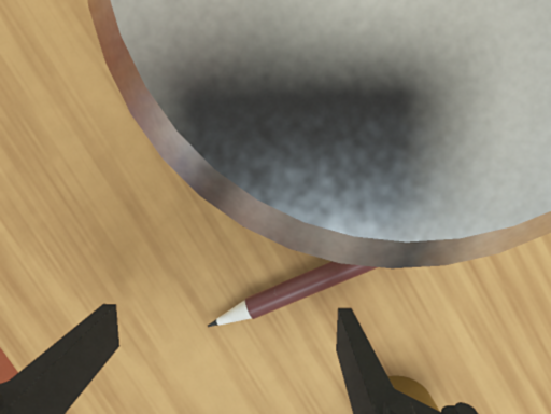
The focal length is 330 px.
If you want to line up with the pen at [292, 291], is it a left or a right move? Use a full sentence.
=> Relative to the end effector, the pen at [292, 291] falls on the right.
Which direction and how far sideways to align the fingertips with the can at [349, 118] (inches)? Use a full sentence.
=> To line the gripper up with the can at [349, 118], it needs to move 1.1 inches right.
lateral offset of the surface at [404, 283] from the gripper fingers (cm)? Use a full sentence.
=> For the fingers to line up with the surface at [404, 283], the hand should shift 8.0 centimetres right.
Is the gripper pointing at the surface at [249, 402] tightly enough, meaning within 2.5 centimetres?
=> Nope
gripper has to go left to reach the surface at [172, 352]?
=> Yep
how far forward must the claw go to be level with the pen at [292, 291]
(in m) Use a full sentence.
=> The fingertips would draw even with the pen at [292, 291] after a forward move of 0.017 metres.
